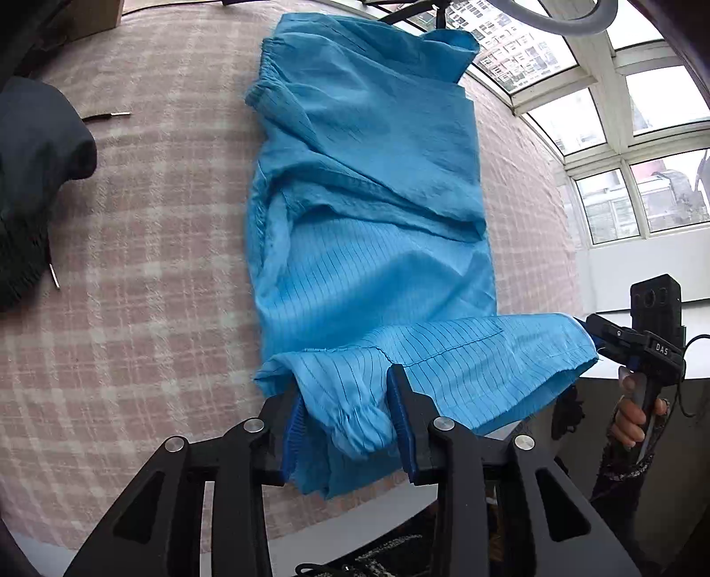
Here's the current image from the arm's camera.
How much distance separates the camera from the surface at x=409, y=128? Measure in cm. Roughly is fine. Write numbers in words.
Twenty-four centimetres
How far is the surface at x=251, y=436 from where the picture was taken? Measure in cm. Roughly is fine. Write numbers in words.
Seven centimetres
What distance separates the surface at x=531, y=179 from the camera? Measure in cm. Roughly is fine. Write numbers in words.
Fifty-two centimetres
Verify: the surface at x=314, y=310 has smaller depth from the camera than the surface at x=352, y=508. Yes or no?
Yes
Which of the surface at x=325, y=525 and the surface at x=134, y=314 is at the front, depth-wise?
The surface at x=134, y=314
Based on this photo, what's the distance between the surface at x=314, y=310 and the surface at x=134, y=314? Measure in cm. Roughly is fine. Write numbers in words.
Eleven centimetres
